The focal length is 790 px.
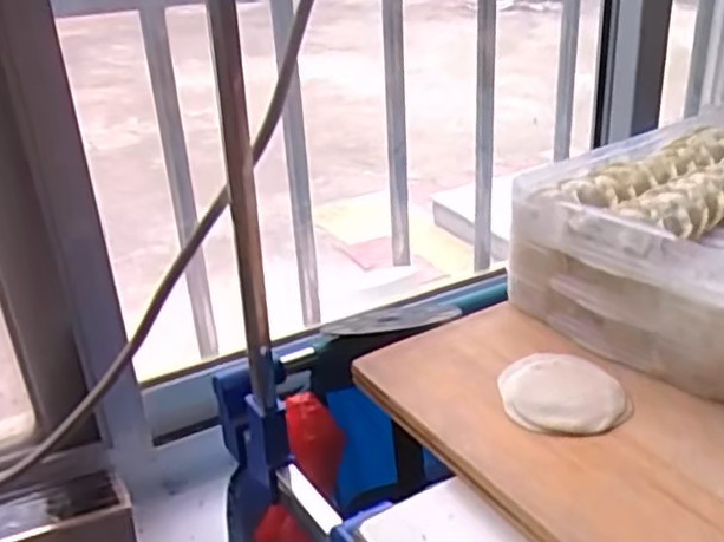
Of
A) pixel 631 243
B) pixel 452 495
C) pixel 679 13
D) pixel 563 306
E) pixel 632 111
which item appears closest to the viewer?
pixel 452 495

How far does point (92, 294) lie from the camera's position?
23.52 inches

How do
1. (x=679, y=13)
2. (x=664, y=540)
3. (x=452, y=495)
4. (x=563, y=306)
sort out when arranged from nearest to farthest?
(x=664, y=540) → (x=452, y=495) → (x=563, y=306) → (x=679, y=13)

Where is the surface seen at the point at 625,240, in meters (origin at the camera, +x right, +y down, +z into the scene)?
(0.168, -0.020, 0.495)

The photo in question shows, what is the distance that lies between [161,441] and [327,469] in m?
0.21

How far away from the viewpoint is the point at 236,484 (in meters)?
0.60

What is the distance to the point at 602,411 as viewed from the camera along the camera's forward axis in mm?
458

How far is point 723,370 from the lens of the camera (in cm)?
45.7

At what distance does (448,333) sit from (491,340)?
1.25 inches

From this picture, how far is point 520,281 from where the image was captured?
1.893ft

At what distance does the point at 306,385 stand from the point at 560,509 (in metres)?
0.27

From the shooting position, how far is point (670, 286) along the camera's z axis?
1.524ft

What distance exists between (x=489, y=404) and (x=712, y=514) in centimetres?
14.2

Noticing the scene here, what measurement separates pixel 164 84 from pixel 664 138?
432mm

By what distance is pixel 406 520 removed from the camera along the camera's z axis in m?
0.42

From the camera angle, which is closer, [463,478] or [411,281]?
[463,478]

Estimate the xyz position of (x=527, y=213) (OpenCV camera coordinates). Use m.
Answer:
(0.117, -0.041, 0.553)

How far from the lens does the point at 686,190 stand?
0.56m

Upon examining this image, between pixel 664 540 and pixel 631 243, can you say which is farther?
pixel 631 243

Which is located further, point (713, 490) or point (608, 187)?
point (608, 187)

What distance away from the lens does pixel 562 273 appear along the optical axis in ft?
1.78

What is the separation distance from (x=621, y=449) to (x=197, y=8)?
1.736 ft

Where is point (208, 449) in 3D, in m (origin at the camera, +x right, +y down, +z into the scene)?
(-0.133, 0.156, 0.710)
